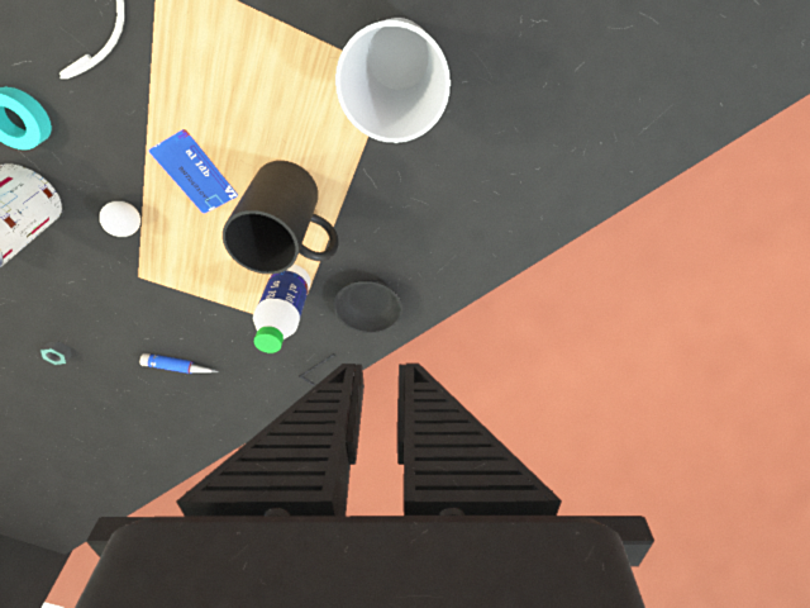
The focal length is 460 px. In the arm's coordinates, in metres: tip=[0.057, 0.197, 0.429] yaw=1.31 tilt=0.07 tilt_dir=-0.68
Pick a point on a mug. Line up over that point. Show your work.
Mug: at (284, 203)
Where the gripper would land: (412, 55)
Gap right in the image: about -0.122 m
Gap up in the image: about -0.109 m
Image right, in the arm's axes = (cos(yaw), sin(yaw)) = (cos(1.31), sin(1.31)) = (0.258, 0.966)
Image up, in the arm's axes = (-sin(yaw), cos(yaw)) = (-0.966, 0.258)
Move = gap right * image right + gap up * image up = -0.122 * (0.258, 0.966) + (-0.109) * (-0.966, 0.258) = (0.074, -0.146) m
Target = tip + move = (0.057, 0.197) + (0.074, -0.146) = (0.131, 0.051) m
Distance to move = sqrt(0.074^2 + (-0.146)^2) = 0.164 m
Lined up already (within 0.02 m)? 0.164 >= 0.02, so no
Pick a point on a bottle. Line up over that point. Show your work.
Bottle: at (280, 308)
Where the gripper would land: (412, 55)
Gap right in the image: about -0.151 m
Gap up in the image: about -0.242 m
Image right, in the arm's axes = (cos(yaw), sin(yaw)) = (cos(1.31), sin(1.31)) = (0.258, 0.966)
Image up, in the arm's axes = (-sin(yaw), cos(yaw)) = (-0.966, 0.258)
Move = gap right * image right + gap up * image up = -0.151 * (0.258, 0.966) + (-0.242) * (-0.966, 0.258) = (0.195, -0.208) m
Target = tip + move = (0.057, 0.197) + (0.195, -0.208) = (0.252, -0.011) m
Distance to move = sqrt(0.195^2 + (-0.208)^2) = 0.285 m
Lined up already (within 0.02 m)? 0.285 >= 0.02, so no
